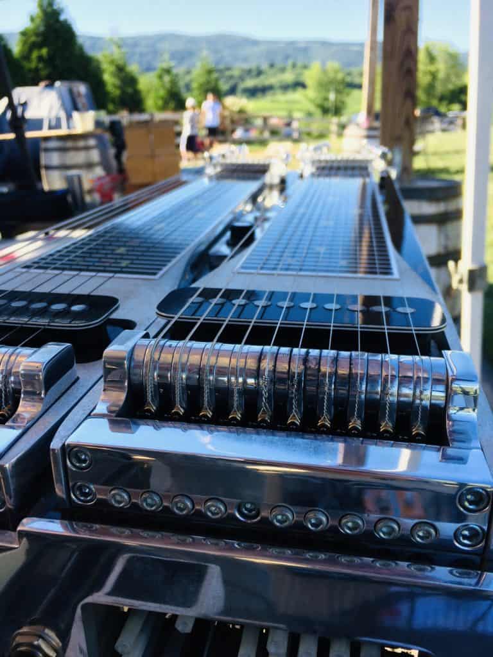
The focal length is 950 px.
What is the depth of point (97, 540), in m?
0.266
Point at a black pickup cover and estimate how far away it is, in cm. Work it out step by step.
Location: (298, 308)
Opposite edges: (160, 303), (444, 317)
Apparent span = sqrt((444 - 160)^2 + (317 - 303)^2) = 284 px
Physical span: about 10.3 cm
Depth = focal length * physical span / apparent span = 950 * 10.3 / 284 = 34.5 cm
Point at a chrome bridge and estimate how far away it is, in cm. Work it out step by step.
Location: (297, 387)
Opposite edges: (108, 358), (475, 400)
Apparent span = sqrt((475 - 108)^2 + (400 - 358)^2) = 369 px
Physical span: about 11.0 cm
Depth = focal length * physical span / apparent span = 950 * 11.0 / 369 = 28.3 cm
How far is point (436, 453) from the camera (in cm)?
26.2
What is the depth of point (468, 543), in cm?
26.0
